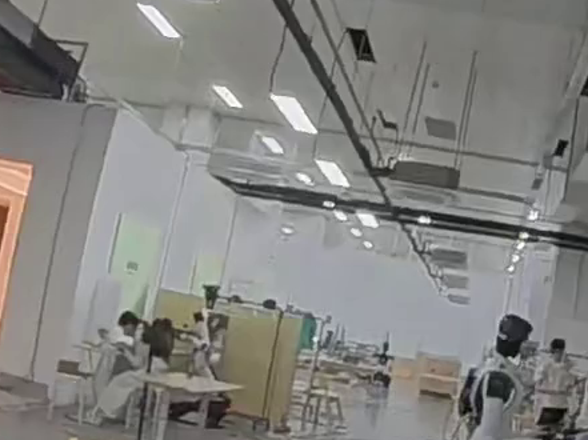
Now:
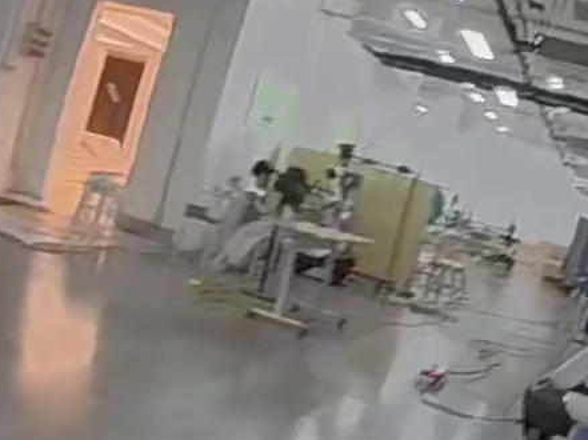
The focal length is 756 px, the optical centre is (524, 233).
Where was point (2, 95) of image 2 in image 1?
out of view
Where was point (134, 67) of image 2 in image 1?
out of view
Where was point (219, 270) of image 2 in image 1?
[95, 424]
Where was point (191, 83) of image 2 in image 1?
[54, 232]
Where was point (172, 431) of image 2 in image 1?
out of view
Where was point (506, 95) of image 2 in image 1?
[366, 216]
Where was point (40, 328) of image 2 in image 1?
out of view
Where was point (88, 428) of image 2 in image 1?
out of view
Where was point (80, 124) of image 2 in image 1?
out of view
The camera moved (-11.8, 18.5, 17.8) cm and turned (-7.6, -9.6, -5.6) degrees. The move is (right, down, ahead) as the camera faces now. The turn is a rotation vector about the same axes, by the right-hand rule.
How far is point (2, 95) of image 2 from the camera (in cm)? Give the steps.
In image 1: out of view, so can't triangulate
Depth ≈ 619.7 cm
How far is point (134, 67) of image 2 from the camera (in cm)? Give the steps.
In image 1: out of view, so can't triangulate
Depth ≈ 681.4 cm
